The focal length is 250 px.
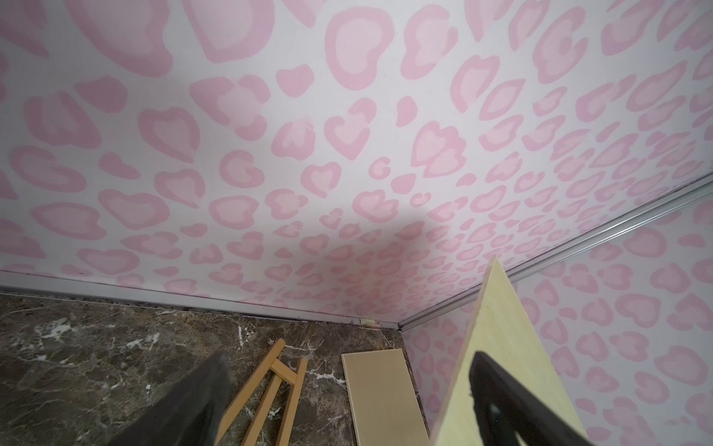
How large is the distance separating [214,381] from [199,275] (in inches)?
17.94

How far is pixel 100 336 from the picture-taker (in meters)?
0.378

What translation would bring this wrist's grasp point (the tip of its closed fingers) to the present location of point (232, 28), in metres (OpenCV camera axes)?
(-0.100, -0.208, 0.121)

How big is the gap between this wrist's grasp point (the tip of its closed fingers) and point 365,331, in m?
0.759

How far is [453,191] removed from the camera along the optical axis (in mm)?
457

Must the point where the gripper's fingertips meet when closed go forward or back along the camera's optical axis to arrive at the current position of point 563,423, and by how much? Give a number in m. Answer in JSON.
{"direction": "back", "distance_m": 0.033}

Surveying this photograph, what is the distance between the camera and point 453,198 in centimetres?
47.0

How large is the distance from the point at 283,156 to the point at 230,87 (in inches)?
3.64

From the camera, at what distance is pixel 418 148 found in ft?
1.197

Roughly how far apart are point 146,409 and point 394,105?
1.770ft

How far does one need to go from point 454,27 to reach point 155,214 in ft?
1.390

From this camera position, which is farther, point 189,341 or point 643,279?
point 643,279

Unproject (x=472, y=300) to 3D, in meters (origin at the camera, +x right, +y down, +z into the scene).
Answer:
(0.420, 0.246, 0.841)

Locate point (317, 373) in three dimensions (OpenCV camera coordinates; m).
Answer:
(-0.074, 0.344, 0.607)

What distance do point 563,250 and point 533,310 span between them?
0.606 feet

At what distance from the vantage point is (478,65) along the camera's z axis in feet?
0.956

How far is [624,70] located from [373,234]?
422 mm

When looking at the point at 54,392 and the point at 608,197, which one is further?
the point at 608,197

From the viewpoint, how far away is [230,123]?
277 millimetres

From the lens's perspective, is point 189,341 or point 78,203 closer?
point 78,203

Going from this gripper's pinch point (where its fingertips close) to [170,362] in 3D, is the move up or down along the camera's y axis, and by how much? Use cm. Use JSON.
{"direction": "down", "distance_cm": 17.1}

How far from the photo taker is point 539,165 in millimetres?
452

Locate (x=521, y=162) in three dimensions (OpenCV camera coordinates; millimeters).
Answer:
(303, -98, 435)

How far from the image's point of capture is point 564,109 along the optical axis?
0.368 meters

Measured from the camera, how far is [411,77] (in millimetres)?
285

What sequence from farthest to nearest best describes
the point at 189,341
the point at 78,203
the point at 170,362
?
the point at 189,341 → the point at 170,362 → the point at 78,203

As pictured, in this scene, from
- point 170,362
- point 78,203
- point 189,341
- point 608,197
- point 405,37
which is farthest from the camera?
point 608,197
